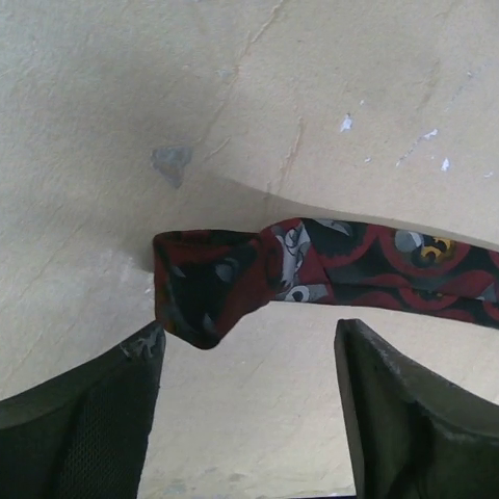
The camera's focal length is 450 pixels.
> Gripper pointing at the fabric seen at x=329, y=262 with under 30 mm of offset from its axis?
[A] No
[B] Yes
A
